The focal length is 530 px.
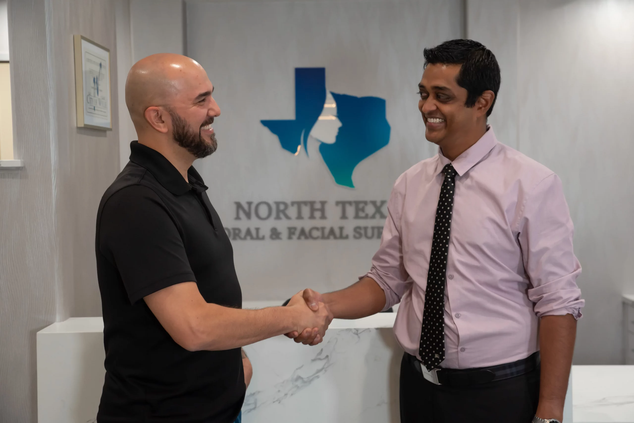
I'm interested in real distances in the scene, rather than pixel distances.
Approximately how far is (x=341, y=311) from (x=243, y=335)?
550mm

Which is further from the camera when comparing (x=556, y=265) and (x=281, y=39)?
(x=281, y=39)

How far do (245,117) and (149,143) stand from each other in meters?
2.69

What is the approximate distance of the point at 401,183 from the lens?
175 centimetres

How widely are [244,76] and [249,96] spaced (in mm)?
153

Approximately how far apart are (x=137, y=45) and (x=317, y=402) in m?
3.02

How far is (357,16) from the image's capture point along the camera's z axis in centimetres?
398

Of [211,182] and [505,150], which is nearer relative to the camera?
[505,150]

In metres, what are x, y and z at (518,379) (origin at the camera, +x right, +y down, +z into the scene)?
(0.55, 0.46, 1.45)

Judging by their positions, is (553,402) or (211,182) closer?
(553,402)

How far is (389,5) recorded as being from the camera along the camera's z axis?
3.98 metres

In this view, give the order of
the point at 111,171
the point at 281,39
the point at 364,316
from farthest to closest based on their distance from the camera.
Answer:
the point at 281,39 → the point at 111,171 → the point at 364,316

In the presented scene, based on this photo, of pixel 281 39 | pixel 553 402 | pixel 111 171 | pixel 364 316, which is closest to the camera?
pixel 553 402

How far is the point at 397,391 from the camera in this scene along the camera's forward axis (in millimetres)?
1896

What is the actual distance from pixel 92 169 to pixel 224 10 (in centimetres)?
187

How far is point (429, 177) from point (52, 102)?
165cm

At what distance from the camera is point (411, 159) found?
160 inches

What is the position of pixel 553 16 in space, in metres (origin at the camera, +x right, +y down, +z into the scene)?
(1.76, -1.45, 3.97)

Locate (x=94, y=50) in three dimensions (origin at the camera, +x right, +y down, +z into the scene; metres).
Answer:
(-1.13, -0.82, 2.70)

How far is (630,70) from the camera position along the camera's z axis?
3.98 m

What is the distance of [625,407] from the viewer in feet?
8.11

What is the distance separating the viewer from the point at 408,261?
1.65 metres

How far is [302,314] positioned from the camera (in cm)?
160
